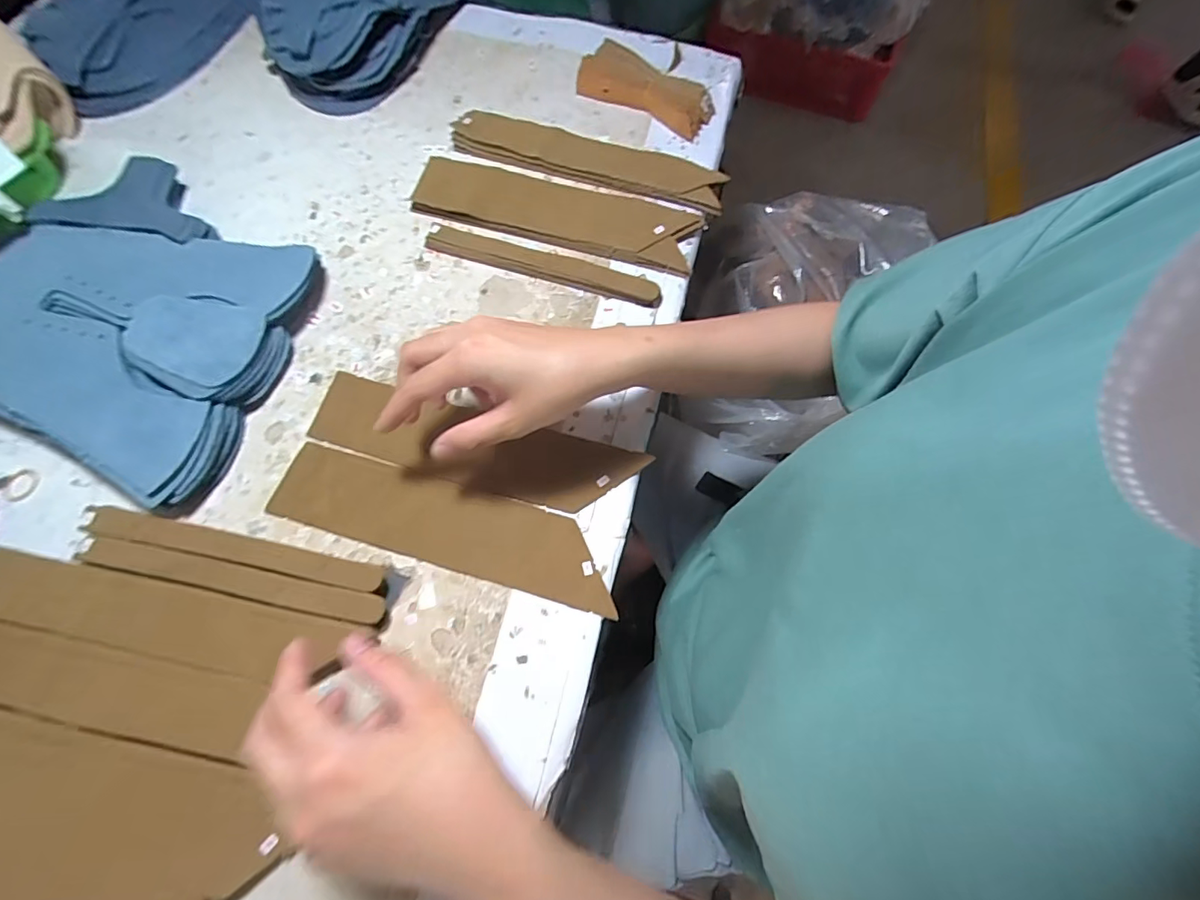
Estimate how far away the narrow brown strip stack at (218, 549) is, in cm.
32.8
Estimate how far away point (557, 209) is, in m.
0.43
